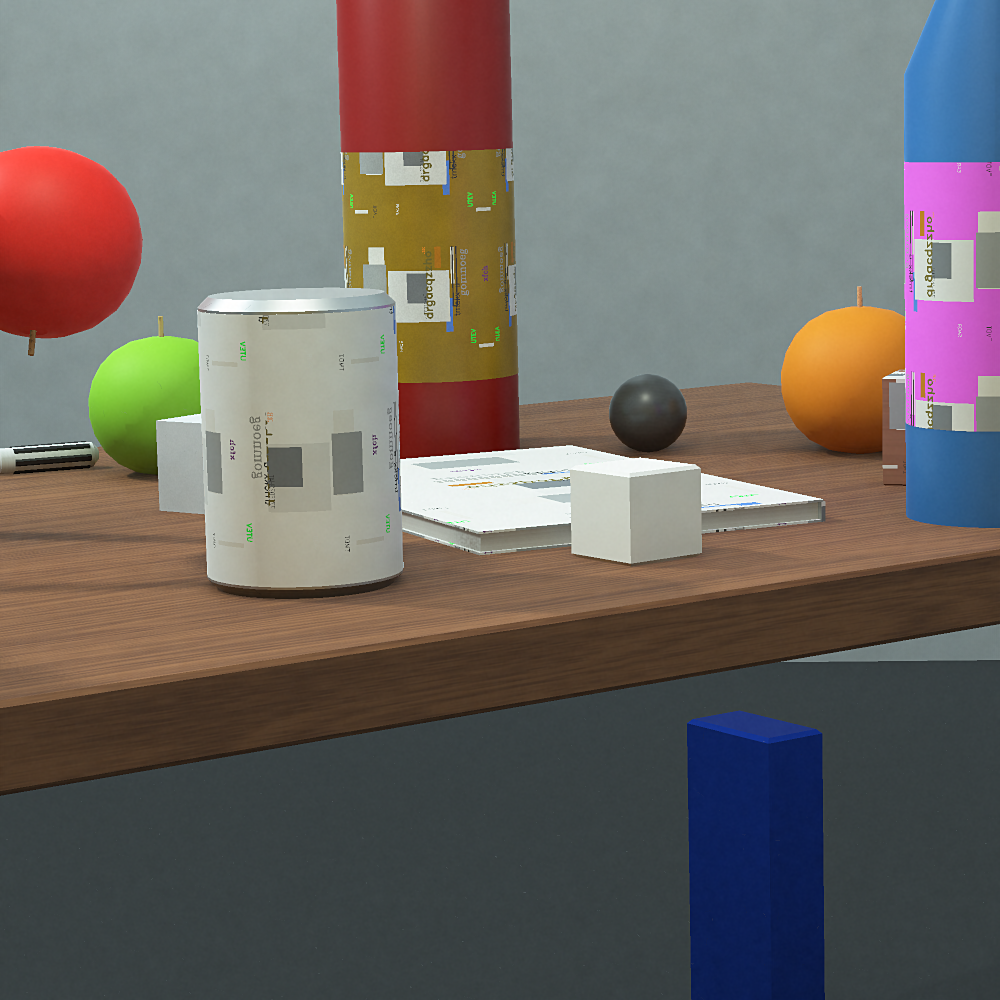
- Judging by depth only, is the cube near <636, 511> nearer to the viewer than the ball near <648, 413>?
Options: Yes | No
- Yes
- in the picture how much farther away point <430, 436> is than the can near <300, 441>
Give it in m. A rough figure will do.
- 0.4 meters
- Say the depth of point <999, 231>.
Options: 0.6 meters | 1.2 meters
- 1.2 meters
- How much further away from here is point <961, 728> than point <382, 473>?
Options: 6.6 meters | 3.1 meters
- 3.1 meters
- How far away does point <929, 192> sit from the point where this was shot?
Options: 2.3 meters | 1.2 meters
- 1.2 meters
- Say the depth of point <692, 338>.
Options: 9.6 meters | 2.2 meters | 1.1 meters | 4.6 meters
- 4.6 meters
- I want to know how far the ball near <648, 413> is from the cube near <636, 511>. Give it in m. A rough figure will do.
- 0.3 meters
